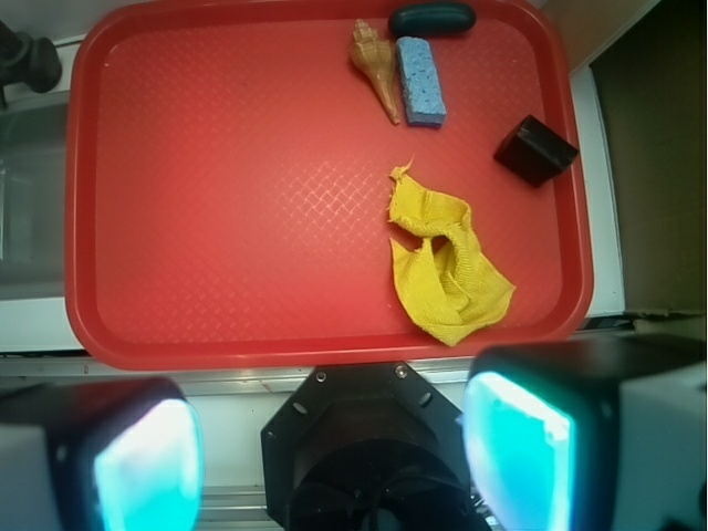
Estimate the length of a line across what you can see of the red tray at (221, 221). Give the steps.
Actual span ≈ 41.0 cm
Opposite edges: (67, 187), (581, 175)
Span in pixels = √((581 - 67)² + (187 - 175)²) = 514 px
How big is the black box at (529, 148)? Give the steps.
Actual span ≈ 4.9 cm
Opposite edges: (509, 133), (562, 173)
Span in pixels = √((562 - 509)² + (173 - 133)²) = 66 px
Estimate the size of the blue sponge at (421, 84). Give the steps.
Actual span ≈ 7.2 cm
Opposite edges: (414, 37), (428, 125)
Span in pixels = √((428 - 414)² + (125 - 37)²) = 89 px
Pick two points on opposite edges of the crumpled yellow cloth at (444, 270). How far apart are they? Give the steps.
Actual span ≈ 13.7 cm
Opposite edges: (391, 174), (477, 330)
Span in pixels = √((477 - 391)² + (330 - 174)²) = 178 px
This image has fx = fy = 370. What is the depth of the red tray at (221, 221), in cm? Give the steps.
Distance = focal length · actual span / span in pixels = 370 · 41.0 / 514 = 29.5 cm
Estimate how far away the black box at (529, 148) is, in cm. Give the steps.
Distance = focal length · actual span / span in pixels = 370 · 4.9 / 66 = 27.5 cm
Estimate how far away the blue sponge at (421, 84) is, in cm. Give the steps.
Distance = focal length · actual span / span in pixels = 370 · 7.2 / 89 = 29.9 cm
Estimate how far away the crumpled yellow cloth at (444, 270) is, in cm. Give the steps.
Distance = focal length · actual span / span in pixels = 370 · 13.7 / 178 = 28.5 cm
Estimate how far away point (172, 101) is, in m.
0.294
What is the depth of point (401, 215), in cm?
28.1
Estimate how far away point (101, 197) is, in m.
0.288
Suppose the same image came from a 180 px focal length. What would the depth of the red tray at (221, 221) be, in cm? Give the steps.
Distance = focal length · actual span / span in pixels = 180 · 41.0 / 514 = 14.4 cm
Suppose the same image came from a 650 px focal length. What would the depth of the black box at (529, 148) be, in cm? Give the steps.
Distance = focal length · actual span / span in pixels = 650 · 4.9 / 66 = 48.3 cm
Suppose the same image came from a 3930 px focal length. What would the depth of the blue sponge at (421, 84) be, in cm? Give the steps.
Distance = focal length · actual span / span in pixels = 3930 · 7.2 / 89 = 317.9 cm
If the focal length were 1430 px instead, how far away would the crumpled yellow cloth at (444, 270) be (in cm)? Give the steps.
Distance = focal length · actual span / span in pixels = 1430 · 13.7 / 178 = 110.1 cm
